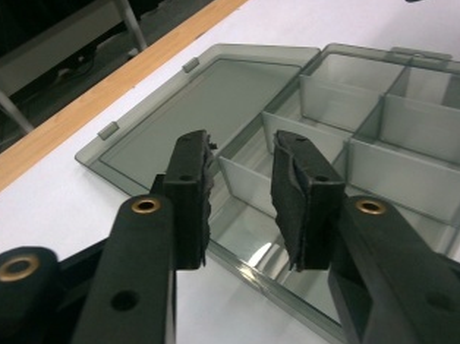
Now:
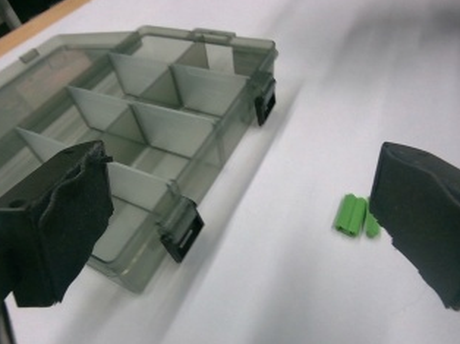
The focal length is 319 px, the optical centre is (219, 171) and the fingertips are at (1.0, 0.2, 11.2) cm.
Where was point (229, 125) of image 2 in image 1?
out of view
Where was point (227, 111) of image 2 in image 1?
out of view
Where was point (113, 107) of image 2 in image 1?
[325, 143]
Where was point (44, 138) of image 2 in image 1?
[246, 169]
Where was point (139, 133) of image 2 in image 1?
[343, 172]
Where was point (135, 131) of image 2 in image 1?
[341, 169]
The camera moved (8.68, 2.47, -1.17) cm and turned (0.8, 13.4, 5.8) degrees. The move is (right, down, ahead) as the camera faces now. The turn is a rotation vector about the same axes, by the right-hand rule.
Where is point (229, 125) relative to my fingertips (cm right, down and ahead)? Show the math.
Match in image 1: out of view, so can't triangulate
Depth ≈ 20.1 cm
Right of the camera = (x − centre x) × depth / focal length = (229 − 219) × 20.1 / 319 = 0.6 cm
Down from the camera = (y − centre y) × depth / focal length = (125 − 171) × 20.1 / 319 = -2.9 cm
From the fingertips = (right, down, depth) − fingertips = (0.6, -2.9, 20.1) − (1.0, 0.2, 11.2) = (-0.4, -3.1, 8.9) cm
If I closed now, would that point be between the fingertips? no
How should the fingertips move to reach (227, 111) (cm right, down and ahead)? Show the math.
Match in image 1: out of view, so can't triangulate
Depth ≈ 19.3 cm
Right of the camera = (x − centre x) × depth / focal length = (227 − 219) × 19.3 / 319 = 0.5 cm
Down from the camera = (y − centre y) × depth / focal length = (111 − 171) × 19.3 / 319 = -3.6 cm
From the fingertips = (right, down, depth) − fingertips = (0.5, -3.6, 19.3) − (1.0, 0.2, 11.2) = (-0.5, -3.8, 8.1) cm
If I closed now, would that point be between the fingertips? no
